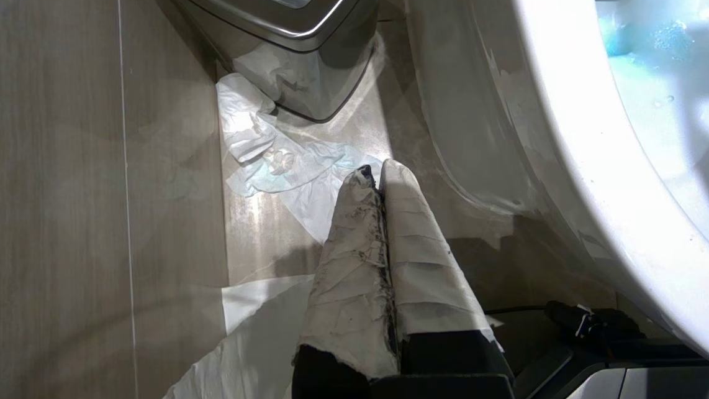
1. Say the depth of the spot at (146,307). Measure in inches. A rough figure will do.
About 16 in.
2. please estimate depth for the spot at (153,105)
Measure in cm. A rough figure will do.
About 45 cm.
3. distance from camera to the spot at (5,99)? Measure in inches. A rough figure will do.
About 10 in.
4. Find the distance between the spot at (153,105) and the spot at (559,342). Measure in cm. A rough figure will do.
About 53 cm.
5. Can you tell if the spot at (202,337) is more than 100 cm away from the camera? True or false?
False.
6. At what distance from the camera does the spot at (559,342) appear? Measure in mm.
About 473 mm.
